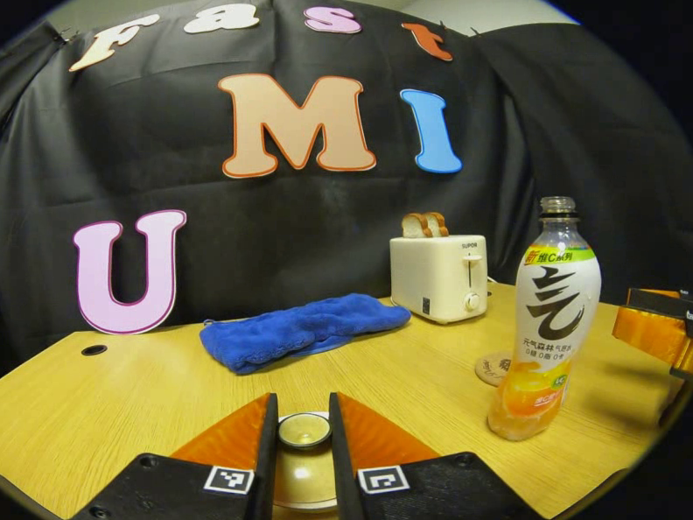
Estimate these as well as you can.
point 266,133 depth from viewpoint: 55 centimetres
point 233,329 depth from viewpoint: 36 centimetres
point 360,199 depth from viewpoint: 63 centimetres
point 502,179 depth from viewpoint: 66 centimetres
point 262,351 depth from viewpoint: 30 centimetres
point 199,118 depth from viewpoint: 49 centimetres
